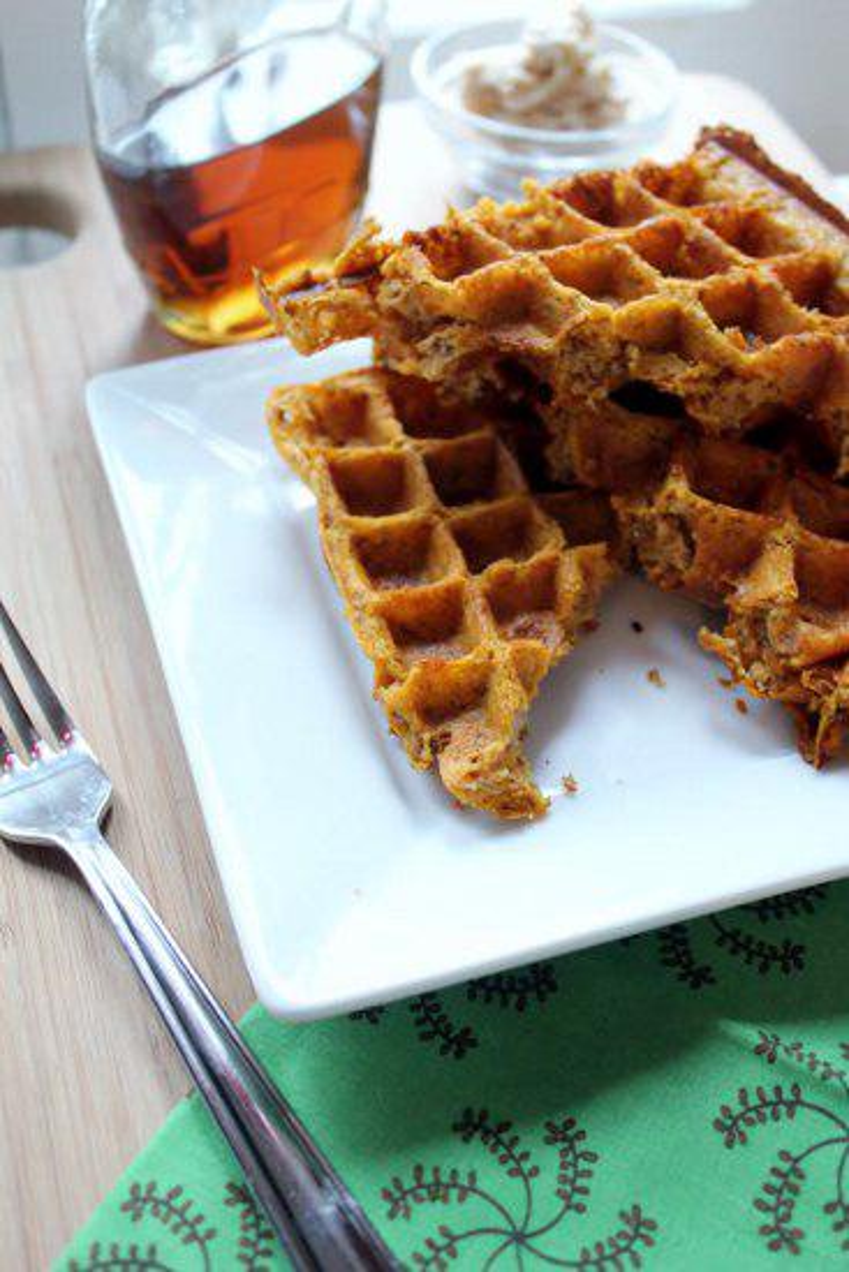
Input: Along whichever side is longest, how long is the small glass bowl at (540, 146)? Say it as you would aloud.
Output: Seven centimetres
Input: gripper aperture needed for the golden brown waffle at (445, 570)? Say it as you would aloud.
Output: Six centimetres
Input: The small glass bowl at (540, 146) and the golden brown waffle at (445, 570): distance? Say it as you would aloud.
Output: Twenty centimetres
